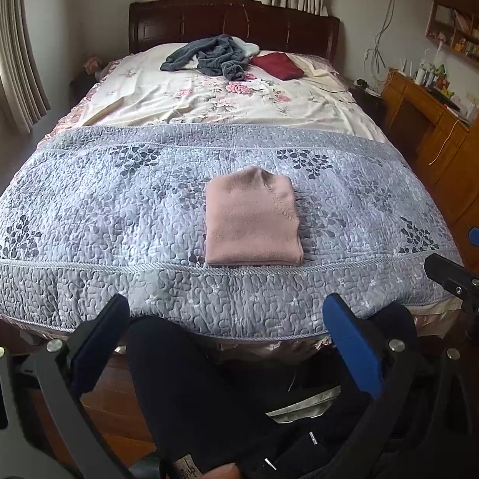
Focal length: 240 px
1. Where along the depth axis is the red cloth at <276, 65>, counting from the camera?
Close to 1319 mm.
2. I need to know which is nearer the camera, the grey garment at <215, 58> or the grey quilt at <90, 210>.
The grey quilt is closer.
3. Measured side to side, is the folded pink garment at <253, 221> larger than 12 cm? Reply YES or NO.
YES
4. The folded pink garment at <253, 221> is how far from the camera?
549 mm from the camera.
